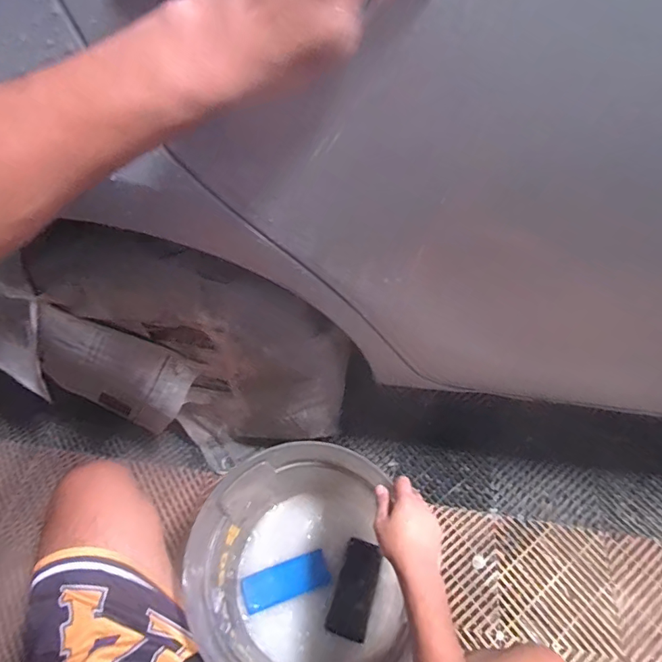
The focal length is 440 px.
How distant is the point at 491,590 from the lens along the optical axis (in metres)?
0.772

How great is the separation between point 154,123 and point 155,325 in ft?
1.521

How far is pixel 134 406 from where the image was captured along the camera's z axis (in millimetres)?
851

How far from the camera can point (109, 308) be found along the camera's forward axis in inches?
25.07

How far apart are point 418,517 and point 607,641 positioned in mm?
450

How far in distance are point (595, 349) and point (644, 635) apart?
20.33 inches

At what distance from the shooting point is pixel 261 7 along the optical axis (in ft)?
0.775

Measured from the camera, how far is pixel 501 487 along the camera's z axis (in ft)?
2.876

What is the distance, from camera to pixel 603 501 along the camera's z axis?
33.15 inches

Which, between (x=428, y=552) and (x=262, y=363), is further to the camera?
(x=262, y=363)

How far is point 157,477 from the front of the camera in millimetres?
922

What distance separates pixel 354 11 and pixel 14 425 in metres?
1.117

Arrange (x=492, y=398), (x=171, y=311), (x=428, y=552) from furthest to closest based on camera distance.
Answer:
(x=492, y=398) > (x=171, y=311) > (x=428, y=552)

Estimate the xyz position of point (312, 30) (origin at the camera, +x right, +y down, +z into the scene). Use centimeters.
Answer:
(-1.0, -16.9, 24.6)

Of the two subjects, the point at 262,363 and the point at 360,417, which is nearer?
the point at 262,363

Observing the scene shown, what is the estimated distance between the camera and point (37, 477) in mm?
922

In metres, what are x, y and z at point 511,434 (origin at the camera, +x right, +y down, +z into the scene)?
(0.381, 0.219, 0.924)

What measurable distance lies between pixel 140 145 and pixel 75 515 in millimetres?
544

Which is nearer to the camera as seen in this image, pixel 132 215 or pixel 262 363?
pixel 132 215

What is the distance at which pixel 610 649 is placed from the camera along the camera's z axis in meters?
0.703

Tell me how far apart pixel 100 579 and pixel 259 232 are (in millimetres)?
467

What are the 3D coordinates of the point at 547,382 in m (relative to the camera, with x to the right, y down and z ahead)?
(0.494, 0.116, 1.000)

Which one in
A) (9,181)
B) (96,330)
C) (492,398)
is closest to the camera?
(9,181)
